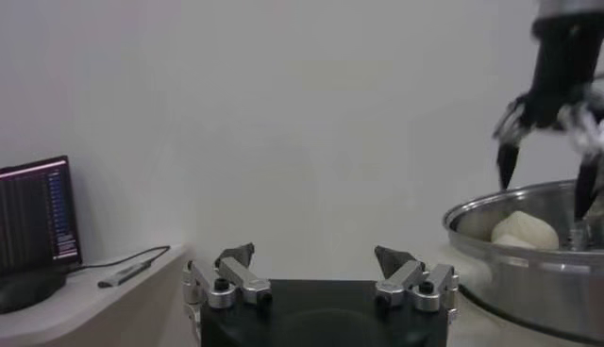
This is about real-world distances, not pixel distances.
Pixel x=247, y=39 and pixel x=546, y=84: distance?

54.0 centimeters

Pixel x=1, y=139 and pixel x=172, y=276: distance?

50.6 centimeters

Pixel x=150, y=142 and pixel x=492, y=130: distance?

73.0 centimeters

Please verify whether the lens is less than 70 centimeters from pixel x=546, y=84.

Yes

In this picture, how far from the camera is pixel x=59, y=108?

69.6 centimeters

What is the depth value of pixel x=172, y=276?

70.5 centimeters

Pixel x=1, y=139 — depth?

70.9 centimeters

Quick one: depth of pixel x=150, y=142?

68.6 centimeters

